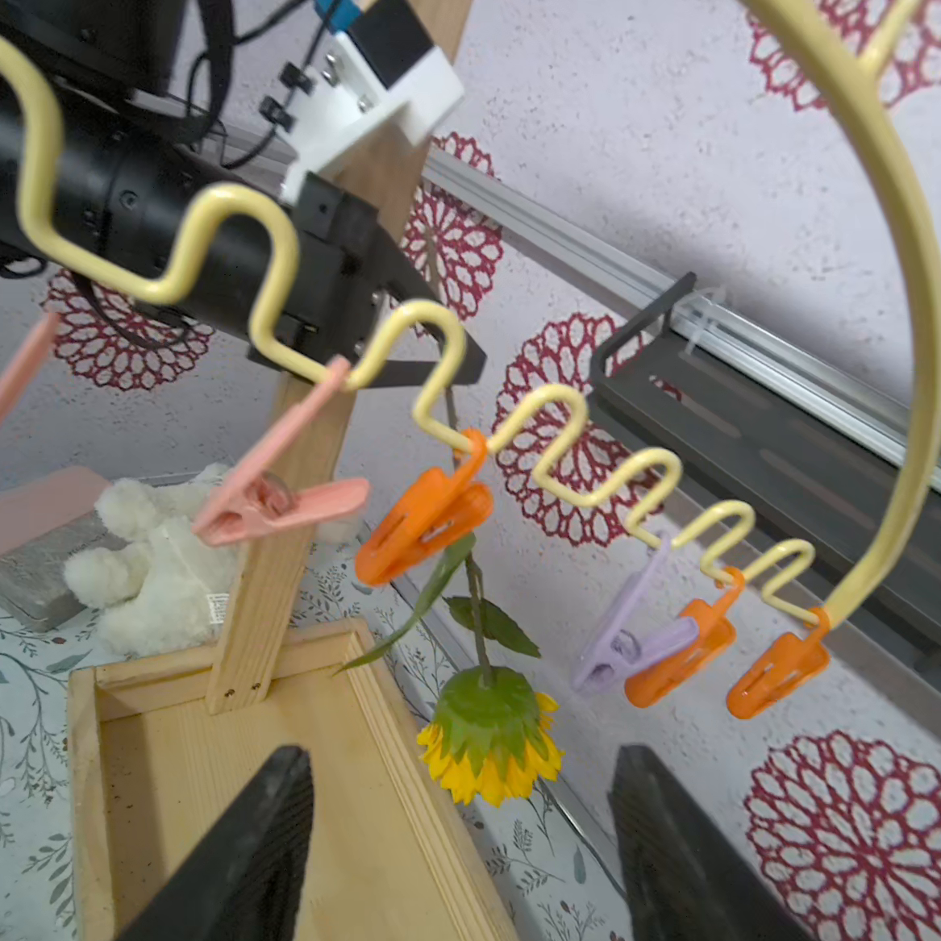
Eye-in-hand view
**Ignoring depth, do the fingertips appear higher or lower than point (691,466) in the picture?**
lower

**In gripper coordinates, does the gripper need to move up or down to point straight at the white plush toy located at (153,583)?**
down

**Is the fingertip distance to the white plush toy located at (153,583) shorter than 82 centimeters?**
yes

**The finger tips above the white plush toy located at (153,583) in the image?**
no

